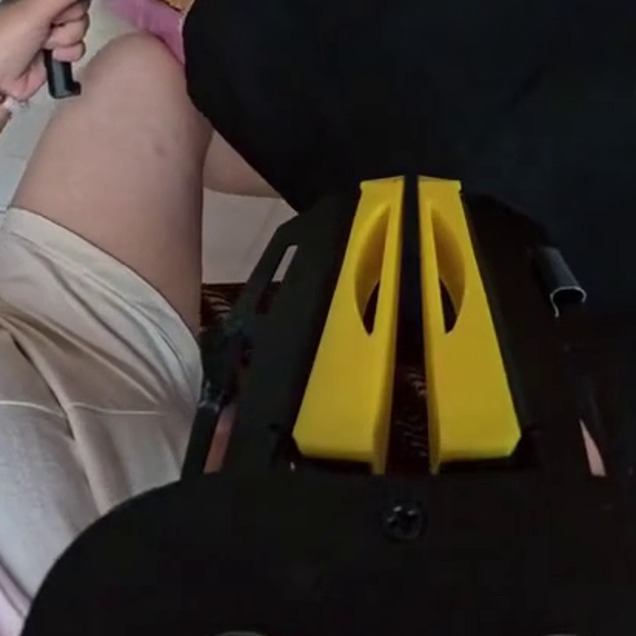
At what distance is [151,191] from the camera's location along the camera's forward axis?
15.74 inches

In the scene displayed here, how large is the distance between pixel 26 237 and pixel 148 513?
0.393m

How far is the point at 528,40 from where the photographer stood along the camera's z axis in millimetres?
179

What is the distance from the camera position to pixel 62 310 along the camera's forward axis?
1.111 feet

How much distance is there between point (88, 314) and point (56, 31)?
0.219 m

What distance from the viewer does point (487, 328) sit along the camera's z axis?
0.075 meters

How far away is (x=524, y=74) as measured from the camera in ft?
0.607

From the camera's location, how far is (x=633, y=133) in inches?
6.31

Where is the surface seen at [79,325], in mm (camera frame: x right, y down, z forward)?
(-195, 16, 339)

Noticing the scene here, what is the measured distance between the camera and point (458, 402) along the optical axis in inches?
2.71

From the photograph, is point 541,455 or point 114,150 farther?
point 114,150

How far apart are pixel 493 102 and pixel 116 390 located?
326 millimetres

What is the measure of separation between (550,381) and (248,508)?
1.97 inches

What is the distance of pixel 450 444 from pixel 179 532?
41 mm

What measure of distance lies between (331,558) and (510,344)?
0.150ft

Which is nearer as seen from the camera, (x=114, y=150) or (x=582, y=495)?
(x=582, y=495)

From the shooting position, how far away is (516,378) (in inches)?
2.69

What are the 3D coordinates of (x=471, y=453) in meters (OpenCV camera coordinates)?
(0.022, 0.022, 0.064)

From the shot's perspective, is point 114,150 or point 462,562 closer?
point 462,562

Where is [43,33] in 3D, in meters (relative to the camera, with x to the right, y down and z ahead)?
(-0.210, -0.180, 0.236)

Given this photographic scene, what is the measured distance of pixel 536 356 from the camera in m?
0.070
